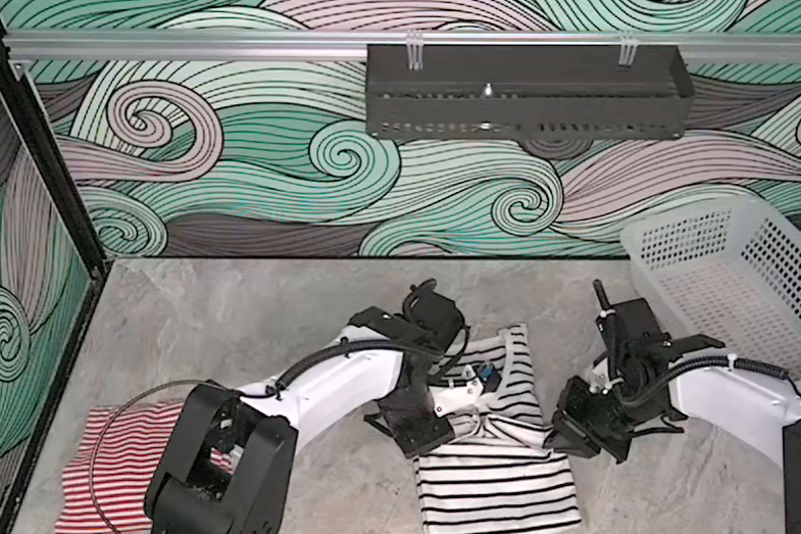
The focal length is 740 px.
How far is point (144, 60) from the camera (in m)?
1.01
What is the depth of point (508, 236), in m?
1.25
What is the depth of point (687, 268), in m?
1.21
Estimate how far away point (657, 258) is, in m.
1.19
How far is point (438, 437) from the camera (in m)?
0.86
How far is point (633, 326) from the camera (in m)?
0.81
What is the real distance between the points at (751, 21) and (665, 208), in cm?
32.2
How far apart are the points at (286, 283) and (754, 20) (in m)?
0.77
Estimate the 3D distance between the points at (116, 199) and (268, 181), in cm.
25.1
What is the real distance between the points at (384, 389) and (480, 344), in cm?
43.3
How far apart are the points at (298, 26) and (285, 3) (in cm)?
3.2
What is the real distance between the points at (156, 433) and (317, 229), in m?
0.43
